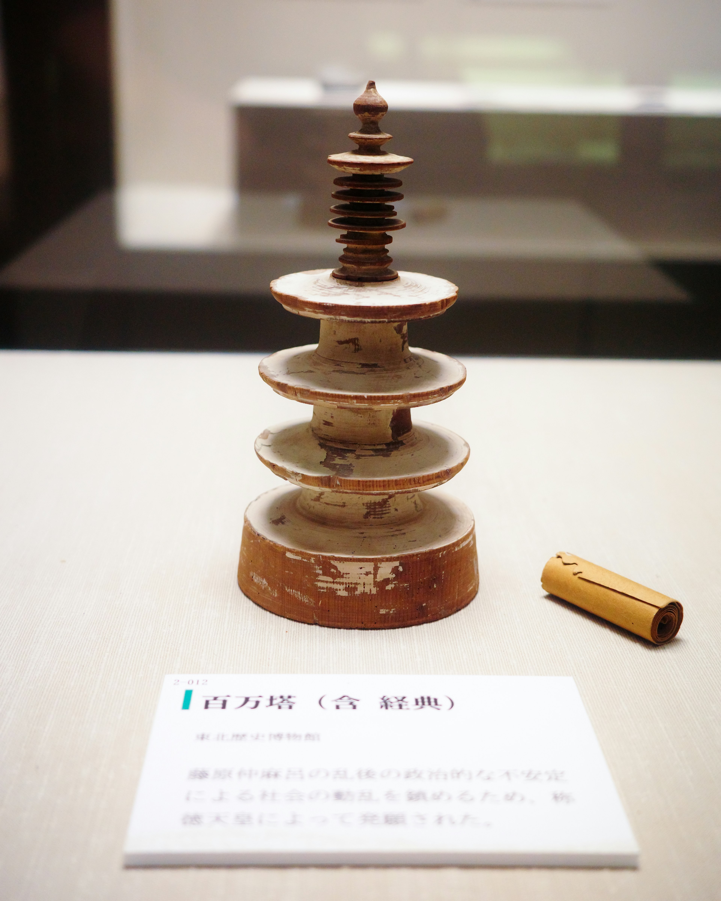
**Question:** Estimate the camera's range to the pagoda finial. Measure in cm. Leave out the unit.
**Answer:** 56.9

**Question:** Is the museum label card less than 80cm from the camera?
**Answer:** yes

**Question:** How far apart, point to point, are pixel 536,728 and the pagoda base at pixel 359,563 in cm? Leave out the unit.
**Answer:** 10.2

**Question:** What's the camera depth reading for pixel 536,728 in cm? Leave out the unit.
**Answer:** 51.7

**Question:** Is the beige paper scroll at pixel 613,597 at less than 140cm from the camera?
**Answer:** yes

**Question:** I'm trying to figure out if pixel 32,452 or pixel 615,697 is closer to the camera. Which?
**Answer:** pixel 615,697

